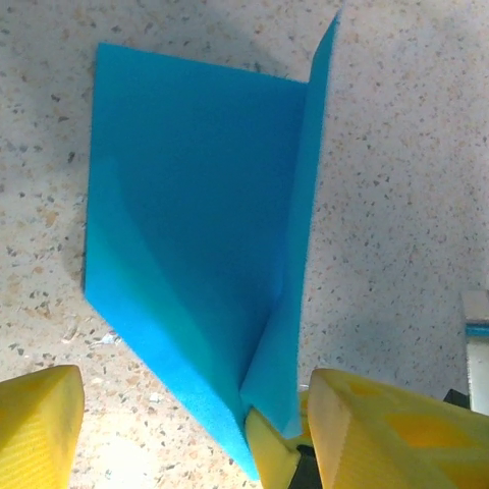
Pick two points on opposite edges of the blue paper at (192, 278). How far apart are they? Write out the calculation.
Physical size ~ 15.0 cm
Edge pixels: (182, 402), (211, 65)
Size in the image = sqrt((211 - 182)**2 + (402 - 65)**2) = 338 px
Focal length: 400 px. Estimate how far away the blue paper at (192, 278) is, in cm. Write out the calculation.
Distance = focal length * physical size / size in the image = 400 * 15.0 / 338 = 17.8 cm
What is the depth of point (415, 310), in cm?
24.9
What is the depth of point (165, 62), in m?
0.163
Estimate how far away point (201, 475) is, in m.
0.187
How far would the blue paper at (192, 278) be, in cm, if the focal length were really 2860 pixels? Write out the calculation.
Distance = focal length * physical size / size in the image = 2860 * 15.0 / 338 = 126.9 cm
